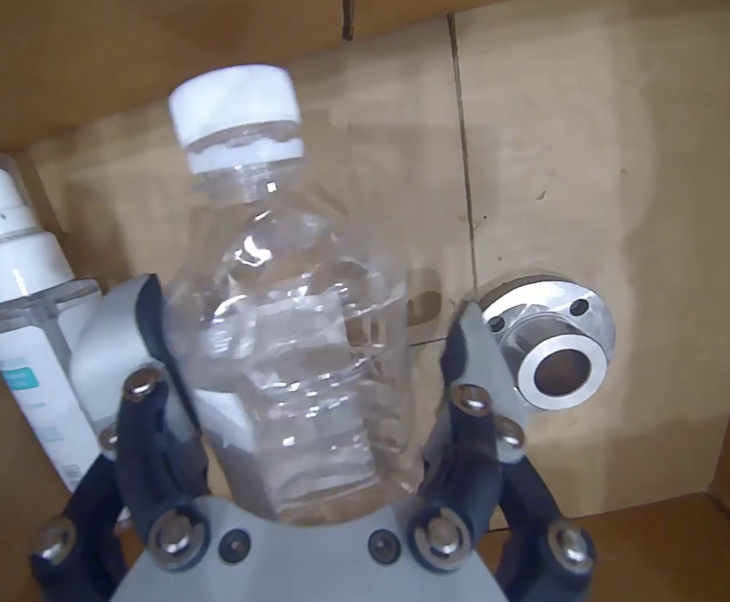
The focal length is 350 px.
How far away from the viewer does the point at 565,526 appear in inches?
2.95

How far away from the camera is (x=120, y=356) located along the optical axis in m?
0.079

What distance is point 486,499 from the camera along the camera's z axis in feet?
0.235

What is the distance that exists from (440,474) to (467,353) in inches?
1.43

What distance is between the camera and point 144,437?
6.8cm

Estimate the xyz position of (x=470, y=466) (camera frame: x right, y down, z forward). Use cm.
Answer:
(2.2, 3.5, 7.6)

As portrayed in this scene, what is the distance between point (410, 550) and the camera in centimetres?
5.9

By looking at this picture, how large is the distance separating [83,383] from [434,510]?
0.084m

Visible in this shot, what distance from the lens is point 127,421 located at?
0.069m

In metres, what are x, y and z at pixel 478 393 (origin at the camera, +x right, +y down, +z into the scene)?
(0.028, 0.023, 0.092)

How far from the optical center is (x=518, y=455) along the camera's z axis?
0.083m

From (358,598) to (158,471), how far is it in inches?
1.75

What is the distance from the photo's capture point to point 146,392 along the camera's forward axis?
0.075 meters

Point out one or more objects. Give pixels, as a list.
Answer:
- metal flange (550, 348)
- spray (15, 289)
- clear bottle (286, 275)

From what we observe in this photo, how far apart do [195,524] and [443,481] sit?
1.89 inches
